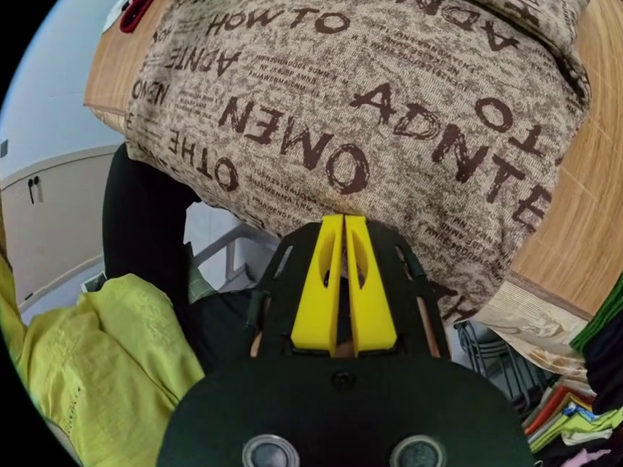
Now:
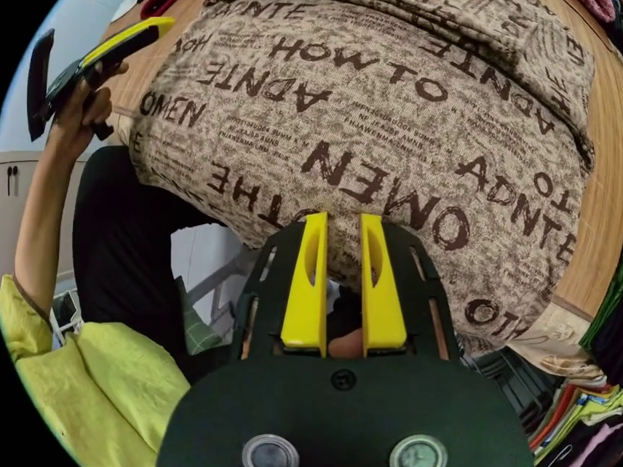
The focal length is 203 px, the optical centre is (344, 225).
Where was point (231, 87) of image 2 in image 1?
[182, 67]
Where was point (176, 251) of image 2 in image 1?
[195, 209]
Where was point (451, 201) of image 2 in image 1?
[346, 137]
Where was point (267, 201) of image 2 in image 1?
[199, 155]
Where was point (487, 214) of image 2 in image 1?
[393, 150]
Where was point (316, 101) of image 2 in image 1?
[230, 64]
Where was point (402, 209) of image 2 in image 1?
[296, 148]
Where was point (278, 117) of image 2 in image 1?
[206, 84]
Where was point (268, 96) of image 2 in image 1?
[202, 68]
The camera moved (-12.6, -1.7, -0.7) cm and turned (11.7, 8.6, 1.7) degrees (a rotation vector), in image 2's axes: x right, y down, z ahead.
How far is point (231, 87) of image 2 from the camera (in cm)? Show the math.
In image 1: (182, 67)
Lens distortion: too large to triangulate
Depth ≈ 18.1 cm
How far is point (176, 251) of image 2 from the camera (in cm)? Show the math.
In image 1: (195, 209)
Lens distortion: too large to triangulate
Depth ≈ 96.6 cm
